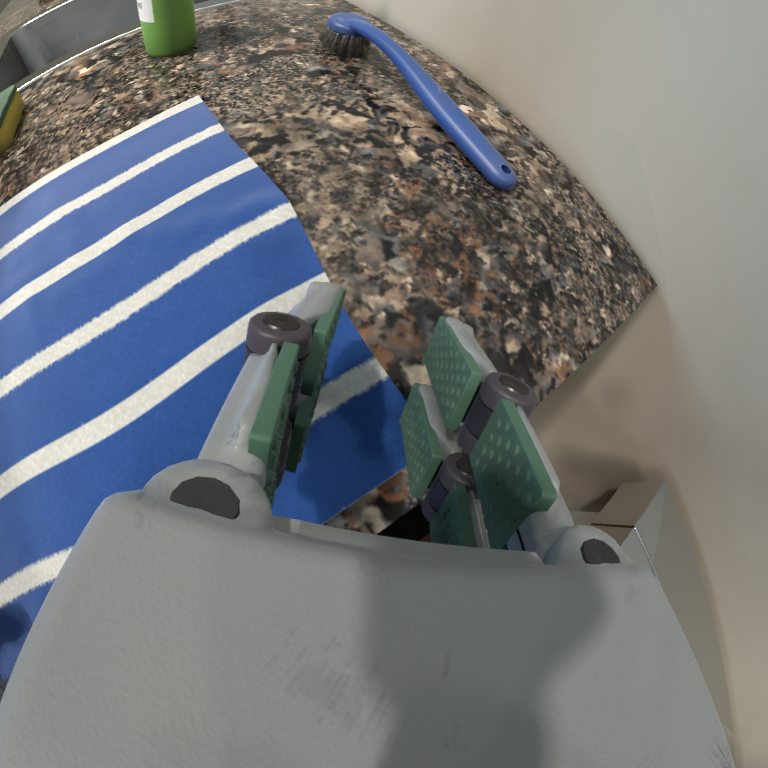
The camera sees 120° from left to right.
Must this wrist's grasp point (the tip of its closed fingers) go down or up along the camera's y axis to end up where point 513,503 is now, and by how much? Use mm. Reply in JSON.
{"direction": "down", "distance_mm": 24}

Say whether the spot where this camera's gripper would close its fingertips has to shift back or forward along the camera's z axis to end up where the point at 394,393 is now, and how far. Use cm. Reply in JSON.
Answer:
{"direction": "forward", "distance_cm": 4.2}

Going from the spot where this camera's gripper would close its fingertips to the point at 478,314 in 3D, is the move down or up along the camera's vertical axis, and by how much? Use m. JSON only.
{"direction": "up", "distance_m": 0.037}

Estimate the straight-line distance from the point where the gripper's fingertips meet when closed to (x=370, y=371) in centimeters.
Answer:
4.2

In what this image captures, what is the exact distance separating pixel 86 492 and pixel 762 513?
21.27 inches

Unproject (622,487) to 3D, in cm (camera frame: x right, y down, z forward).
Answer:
(28.6, 12.4, 36.5)

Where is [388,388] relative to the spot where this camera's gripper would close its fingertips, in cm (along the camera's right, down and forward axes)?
(0.5, 0.3, 4.2)

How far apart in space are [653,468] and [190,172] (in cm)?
51.9

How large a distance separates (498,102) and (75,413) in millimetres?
406

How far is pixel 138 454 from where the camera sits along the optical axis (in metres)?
0.14

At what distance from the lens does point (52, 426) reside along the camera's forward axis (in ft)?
0.42

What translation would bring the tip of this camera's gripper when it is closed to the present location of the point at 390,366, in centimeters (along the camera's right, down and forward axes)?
(0.6, -0.8, 4.6)

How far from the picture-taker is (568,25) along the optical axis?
0.16 meters

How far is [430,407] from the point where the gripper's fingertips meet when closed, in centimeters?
2.3

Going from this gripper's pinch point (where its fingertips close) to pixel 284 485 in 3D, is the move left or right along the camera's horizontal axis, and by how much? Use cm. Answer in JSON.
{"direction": "left", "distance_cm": 4.0}

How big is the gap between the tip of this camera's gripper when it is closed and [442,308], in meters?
0.08

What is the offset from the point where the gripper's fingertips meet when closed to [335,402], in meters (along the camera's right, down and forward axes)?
(-0.019, 0.009, 0.035)

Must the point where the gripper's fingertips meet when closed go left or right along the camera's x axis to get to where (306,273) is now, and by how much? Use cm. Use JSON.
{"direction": "left", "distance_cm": 3.6}

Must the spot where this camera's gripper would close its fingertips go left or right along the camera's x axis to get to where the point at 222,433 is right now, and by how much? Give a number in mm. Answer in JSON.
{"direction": "left", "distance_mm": 23}

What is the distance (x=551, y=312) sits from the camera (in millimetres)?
207
